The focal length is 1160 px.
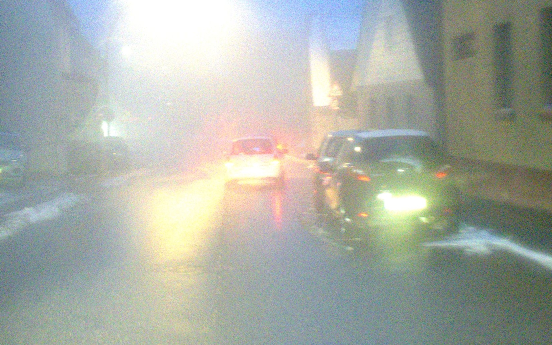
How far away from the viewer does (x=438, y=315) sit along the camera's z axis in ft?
32.1

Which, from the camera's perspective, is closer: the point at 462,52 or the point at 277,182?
the point at 462,52

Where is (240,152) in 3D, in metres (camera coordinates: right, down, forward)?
(-0.96, -0.53, 31.29)

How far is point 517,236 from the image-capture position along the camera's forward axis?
14973 mm

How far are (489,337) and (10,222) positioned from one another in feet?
45.0

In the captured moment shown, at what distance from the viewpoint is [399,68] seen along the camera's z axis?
33404mm

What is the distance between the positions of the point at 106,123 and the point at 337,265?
32910 millimetres

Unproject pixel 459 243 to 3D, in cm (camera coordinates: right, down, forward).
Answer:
(238, 91, 1504)

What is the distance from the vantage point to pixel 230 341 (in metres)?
8.70

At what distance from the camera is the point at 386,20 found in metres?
34.7

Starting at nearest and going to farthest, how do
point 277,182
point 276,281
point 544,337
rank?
point 544,337
point 276,281
point 277,182

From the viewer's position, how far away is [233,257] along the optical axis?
47.5ft

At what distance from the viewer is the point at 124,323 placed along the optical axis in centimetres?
966

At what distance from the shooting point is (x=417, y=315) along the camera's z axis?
9.70 metres

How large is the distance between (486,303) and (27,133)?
3334cm

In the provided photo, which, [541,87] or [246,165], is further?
[246,165]

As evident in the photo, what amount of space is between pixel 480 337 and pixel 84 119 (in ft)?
131

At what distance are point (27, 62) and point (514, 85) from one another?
25249 mm

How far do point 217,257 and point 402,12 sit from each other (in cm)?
1948

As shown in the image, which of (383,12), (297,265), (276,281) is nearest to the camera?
(276,281)

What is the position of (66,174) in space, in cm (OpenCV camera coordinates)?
(-761, 8, 4190)

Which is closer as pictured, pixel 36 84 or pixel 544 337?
pixel 544 337

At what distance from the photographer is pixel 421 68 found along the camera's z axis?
31.3 meters
